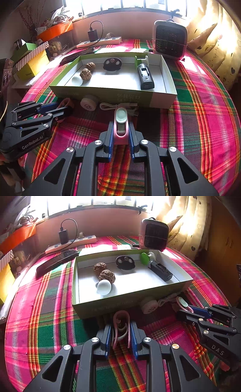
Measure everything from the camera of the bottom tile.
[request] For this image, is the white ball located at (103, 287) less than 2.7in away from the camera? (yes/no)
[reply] no
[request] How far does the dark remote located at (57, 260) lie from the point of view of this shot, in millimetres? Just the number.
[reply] 225
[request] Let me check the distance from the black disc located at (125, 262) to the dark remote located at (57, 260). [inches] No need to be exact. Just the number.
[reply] 8
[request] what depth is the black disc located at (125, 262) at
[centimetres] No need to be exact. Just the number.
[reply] 20
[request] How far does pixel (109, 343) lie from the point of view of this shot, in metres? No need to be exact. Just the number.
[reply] 0.08
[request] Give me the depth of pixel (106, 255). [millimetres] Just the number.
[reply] 210
